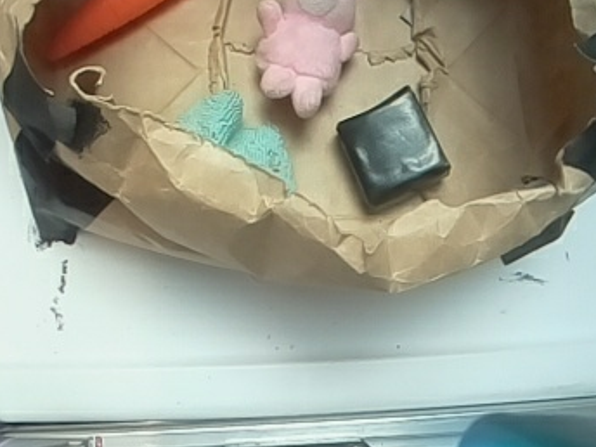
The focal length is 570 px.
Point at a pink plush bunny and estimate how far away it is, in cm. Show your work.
Position in the image: (307, 42)
Edges: (282, 2), (358, 44)
Size in pixels = sqrt((358 - 282)^2 + (44 - 2)^2) = 87 px
Physical size: about 4.3 cm
Depth = focal length * physical size / size in pixels = 570 * 4.3 / 87 = 28.2 cm
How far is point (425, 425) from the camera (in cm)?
28.0
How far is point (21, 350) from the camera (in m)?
0.291
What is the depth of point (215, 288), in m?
0.290
